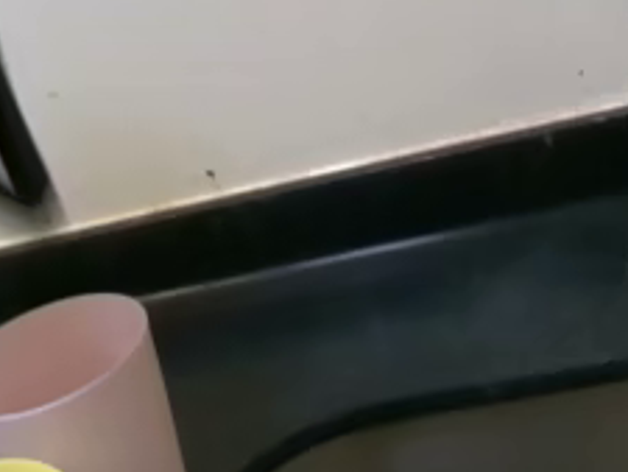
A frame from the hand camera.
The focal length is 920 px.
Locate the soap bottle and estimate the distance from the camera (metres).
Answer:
not in the image
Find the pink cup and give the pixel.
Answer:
<76, 420>
